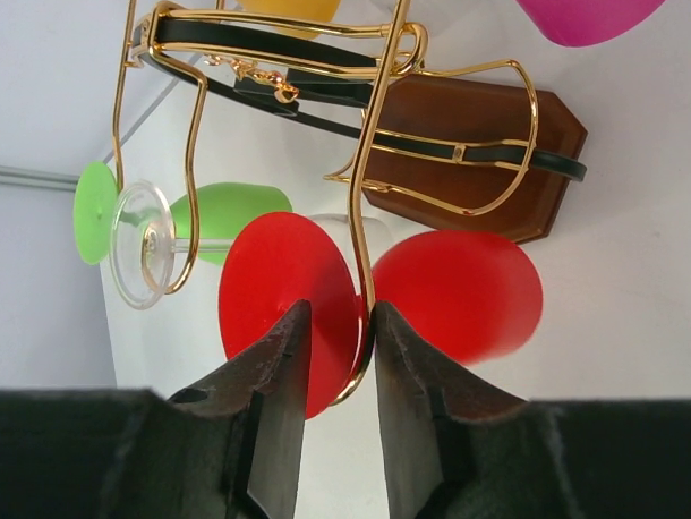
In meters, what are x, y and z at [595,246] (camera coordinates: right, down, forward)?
(0.197, -0.010, 0.347)

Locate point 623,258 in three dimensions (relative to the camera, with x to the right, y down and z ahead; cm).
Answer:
(21.2, 0.0, 33.5)

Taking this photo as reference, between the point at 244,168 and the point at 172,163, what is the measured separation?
197 mm

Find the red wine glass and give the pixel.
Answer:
[462, 291]

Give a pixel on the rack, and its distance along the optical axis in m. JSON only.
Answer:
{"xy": [479, 133], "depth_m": 0.392}

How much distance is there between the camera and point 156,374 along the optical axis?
0.775 meters

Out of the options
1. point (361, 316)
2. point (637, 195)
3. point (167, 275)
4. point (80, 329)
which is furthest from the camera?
point (80, 329)

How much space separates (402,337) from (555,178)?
0.304m

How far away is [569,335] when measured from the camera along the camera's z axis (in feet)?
1.176

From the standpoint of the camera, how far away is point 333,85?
222 mm

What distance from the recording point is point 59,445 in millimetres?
32

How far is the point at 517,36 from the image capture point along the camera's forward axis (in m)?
0.386

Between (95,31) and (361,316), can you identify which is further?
(95,31)

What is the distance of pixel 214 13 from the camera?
0.185 meters

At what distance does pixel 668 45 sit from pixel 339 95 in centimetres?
26.7

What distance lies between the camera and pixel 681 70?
313mm

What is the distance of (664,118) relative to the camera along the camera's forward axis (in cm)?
31.9

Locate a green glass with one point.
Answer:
(225, 212)

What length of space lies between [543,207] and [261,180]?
1.221 ft

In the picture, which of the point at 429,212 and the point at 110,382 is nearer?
the point at 429,212
